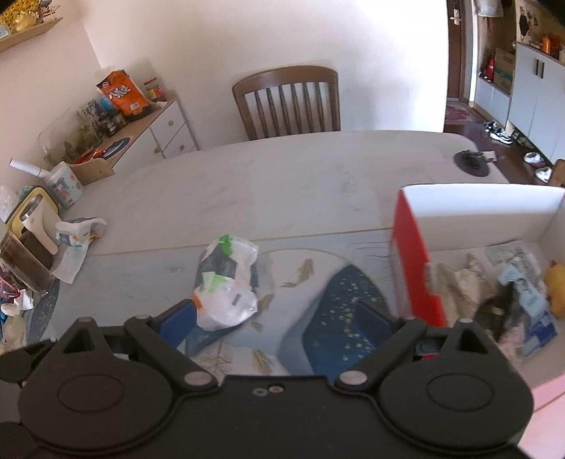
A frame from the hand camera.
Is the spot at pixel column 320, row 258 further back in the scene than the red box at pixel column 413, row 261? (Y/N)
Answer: Y
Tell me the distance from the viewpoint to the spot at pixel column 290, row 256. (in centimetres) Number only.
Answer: 31.8
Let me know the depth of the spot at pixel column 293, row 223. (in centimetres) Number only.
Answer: 35.2
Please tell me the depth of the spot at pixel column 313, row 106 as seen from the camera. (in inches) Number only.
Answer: 36.9
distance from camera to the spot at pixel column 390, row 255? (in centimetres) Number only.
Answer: 28.2
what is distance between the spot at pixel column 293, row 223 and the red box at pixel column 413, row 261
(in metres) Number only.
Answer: 0.185
